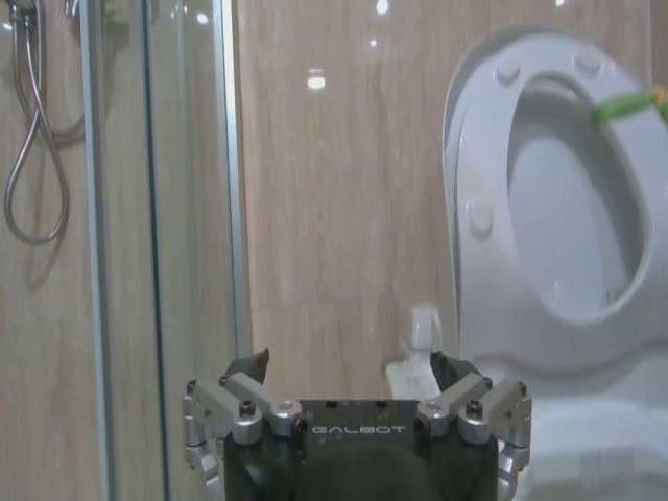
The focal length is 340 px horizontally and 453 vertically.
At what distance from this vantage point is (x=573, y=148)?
1.950ft

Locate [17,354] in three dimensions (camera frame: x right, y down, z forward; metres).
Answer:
(-0.782, 0.180, 0.826)

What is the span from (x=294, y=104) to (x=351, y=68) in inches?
6.44

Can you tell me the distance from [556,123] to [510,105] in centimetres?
11.9

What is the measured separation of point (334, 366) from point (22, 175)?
86.0 centimetres

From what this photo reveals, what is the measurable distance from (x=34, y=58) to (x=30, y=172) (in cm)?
21.4

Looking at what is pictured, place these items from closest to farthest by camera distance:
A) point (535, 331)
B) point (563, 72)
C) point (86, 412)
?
1. point (535, 331)
2. point (563, 72)
3. point (86, 412)

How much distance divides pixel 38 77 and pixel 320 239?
2.520 ft

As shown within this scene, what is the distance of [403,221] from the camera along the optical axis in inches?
34.58

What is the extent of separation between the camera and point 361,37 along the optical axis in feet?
2.910

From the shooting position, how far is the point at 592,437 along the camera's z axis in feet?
1.650

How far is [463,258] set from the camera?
1.638 ft

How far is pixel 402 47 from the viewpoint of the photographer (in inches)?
34.91

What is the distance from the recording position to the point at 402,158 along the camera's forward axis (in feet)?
2.890

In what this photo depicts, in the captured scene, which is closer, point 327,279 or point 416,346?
point 416,346

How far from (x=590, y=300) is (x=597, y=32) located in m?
0.661

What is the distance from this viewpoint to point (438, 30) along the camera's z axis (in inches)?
34.99

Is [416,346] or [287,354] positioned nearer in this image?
[416,346]

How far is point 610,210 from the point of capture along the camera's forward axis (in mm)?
554

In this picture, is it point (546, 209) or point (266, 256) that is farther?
point (266, 256)

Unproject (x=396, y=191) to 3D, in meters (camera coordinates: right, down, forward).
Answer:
(0.151, -0.125, 0.880)

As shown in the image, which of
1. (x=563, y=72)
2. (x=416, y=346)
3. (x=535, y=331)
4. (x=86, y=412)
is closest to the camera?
(x=535, y=331)

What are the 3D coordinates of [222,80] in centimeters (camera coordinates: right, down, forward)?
(-28.8, -32.9, 85.0)
